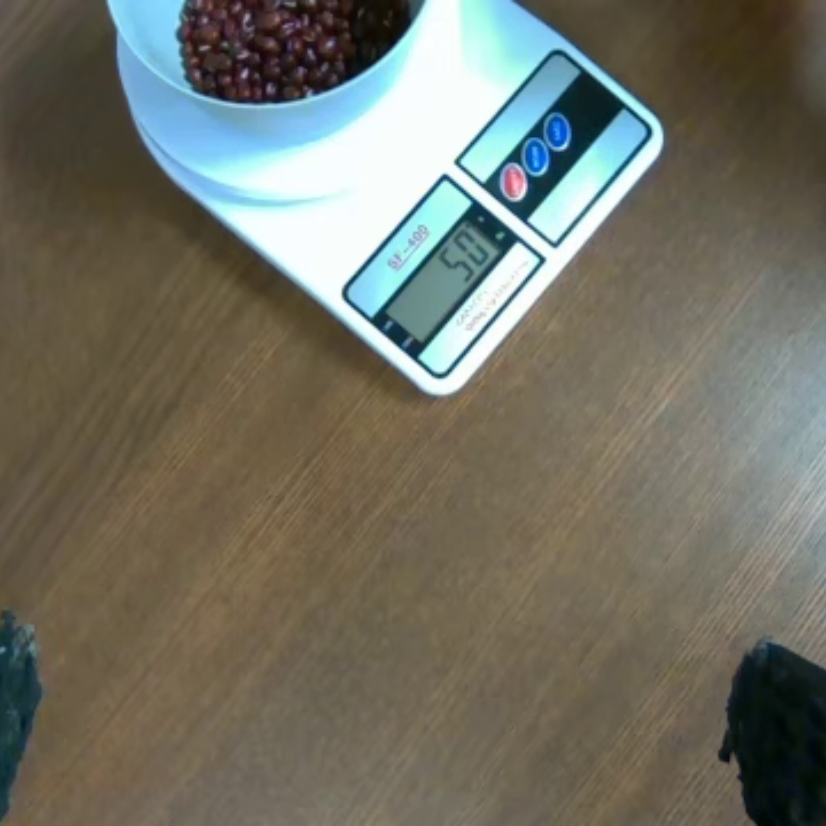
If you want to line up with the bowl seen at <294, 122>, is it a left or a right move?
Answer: left
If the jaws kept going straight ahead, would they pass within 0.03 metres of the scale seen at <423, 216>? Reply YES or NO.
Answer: YES
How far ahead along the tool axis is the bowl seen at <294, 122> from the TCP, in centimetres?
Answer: 21.6
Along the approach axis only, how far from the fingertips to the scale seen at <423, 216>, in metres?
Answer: 0.244
